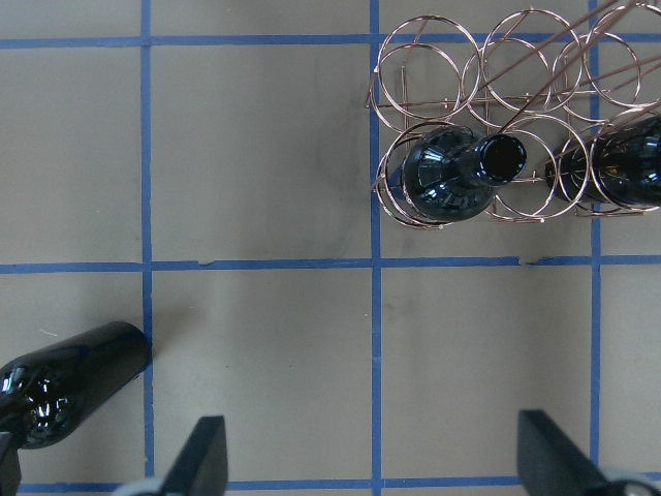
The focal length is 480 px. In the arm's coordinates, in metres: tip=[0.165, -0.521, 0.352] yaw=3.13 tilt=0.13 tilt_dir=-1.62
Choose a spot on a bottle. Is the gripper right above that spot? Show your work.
Bottle: at (455, 169)
Where the gripper would land: (344, 314)
Offset right in the image ≈ 0.072 m
Offset up in the image ≈ 0.116 m
Image right, in the arm's axes = (cos(yaw), sin(yaw)) = (cos(3.13), sin(3.13)) = (-1.000, 0.012)
Image up, in the arm's axes = (-sin(yaw), cos(yaw)) = (-0.012, -1.000)
Move = offset right × image right + offset up × image up = 0.072 × (-1.000, 0.012) + 0.116 × (-0.012, -1.000) = (-0.073, -0.115) m
New position = tip + move = (0.165, -0.521) + (-0.073, -0.115) = (0.092, -0.636) m
Length of the move = √((-0.073)² + (-0.115)²) = 0.136 m
Lined up (within 0.02 m)? 0.136 ≥ 0.02, so no
